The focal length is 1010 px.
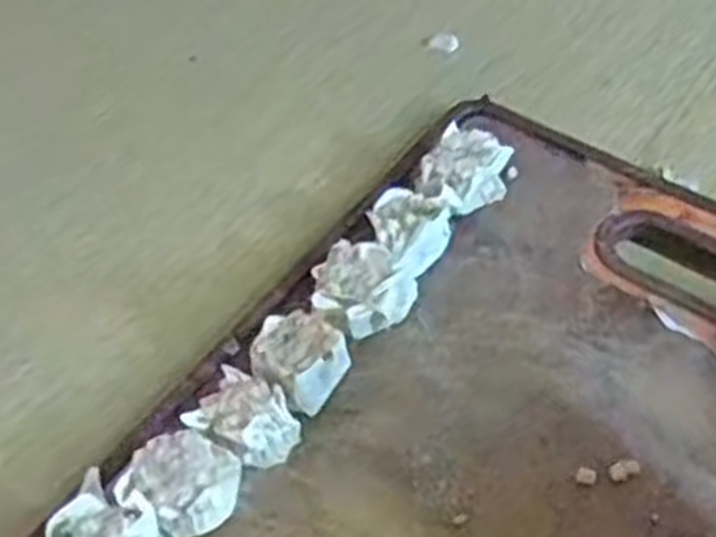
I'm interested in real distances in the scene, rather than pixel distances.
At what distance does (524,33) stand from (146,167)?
0.205 meters

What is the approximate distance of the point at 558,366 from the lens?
0.379 m

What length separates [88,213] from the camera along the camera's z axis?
0.469 m

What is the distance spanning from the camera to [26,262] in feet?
1.484

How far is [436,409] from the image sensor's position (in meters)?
0.370

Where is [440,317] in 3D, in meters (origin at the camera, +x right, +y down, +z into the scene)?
(0.032, 0.019, 0.397)

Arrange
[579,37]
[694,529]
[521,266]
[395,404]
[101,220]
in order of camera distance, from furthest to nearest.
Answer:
[579,37] → [101,220] → [521,266] → [395,404] → [694,529]

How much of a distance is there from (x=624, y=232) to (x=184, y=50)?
25.8cm

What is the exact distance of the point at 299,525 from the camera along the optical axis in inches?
13.49

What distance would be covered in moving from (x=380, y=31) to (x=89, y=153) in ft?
0.540

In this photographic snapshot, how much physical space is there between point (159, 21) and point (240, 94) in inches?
3.06

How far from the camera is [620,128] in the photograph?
48.1 cm

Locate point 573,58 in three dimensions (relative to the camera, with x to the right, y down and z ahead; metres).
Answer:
(0.110, -0.108, 0.513)

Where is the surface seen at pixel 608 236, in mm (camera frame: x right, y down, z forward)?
(104, -13, 417)

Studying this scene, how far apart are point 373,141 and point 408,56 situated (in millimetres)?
64

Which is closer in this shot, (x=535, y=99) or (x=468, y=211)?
(x=468, y=211)

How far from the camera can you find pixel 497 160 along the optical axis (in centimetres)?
42.1

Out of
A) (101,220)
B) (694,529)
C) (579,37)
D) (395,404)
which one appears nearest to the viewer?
(694,529)

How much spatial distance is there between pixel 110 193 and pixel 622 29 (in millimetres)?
277

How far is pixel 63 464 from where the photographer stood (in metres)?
0.382

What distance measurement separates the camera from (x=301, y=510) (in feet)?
1.136

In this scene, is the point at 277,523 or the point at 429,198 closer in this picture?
the point at 277,523

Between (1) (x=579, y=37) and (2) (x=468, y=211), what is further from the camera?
(1) (x=579, y=37)
